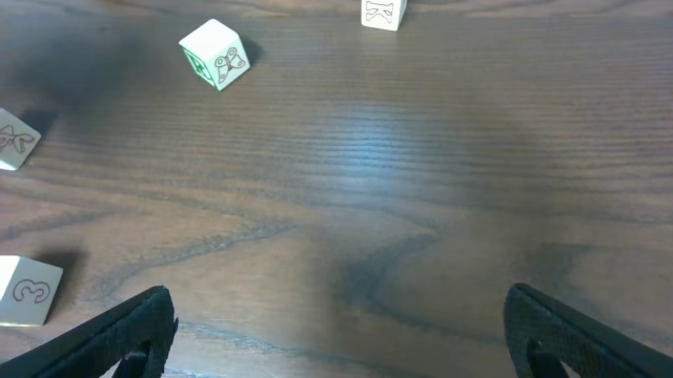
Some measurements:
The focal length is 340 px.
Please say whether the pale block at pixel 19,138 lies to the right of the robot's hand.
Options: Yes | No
No
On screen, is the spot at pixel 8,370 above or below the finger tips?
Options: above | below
below
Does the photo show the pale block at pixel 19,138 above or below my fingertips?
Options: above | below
above
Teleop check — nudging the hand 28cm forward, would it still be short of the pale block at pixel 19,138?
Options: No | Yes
No
